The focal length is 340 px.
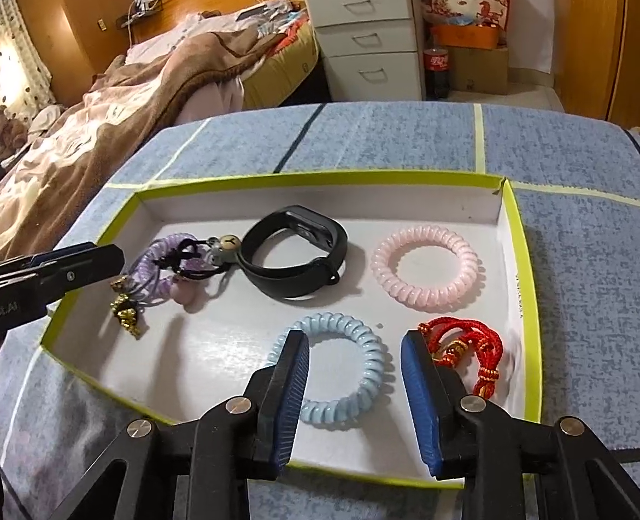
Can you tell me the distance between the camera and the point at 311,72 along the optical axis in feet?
4.13

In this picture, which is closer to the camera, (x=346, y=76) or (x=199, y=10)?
(x=346, y=76)

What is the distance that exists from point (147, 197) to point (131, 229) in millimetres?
30

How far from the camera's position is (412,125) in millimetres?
260

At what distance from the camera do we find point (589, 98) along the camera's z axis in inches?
27.96

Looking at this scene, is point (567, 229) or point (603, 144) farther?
point (603, 144)

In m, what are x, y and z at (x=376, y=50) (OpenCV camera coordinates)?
(0.195, -0.785, 1.070)

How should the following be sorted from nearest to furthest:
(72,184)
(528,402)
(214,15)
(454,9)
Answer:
(528,402) < (72,184) < (454,9) < (214,15)

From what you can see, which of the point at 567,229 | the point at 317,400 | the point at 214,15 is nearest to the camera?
the point at 317,400

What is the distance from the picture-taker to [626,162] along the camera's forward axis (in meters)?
0.18

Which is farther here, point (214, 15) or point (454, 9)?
point (214, 15)

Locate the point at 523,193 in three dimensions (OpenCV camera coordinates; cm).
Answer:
(13.1, -4.4, 18.7)

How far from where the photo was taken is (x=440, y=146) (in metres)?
0.23

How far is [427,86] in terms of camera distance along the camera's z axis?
1.25m

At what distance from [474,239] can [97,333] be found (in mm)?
259

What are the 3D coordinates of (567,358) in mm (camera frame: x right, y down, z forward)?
(112, 46, 119)

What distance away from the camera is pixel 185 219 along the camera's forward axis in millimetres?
253

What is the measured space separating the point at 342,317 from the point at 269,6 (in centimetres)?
157.6

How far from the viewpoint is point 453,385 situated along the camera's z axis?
84mm

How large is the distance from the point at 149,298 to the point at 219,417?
163 millimetres

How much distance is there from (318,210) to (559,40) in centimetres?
152.1

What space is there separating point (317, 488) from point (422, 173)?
6.50 inches

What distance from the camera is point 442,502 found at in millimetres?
101
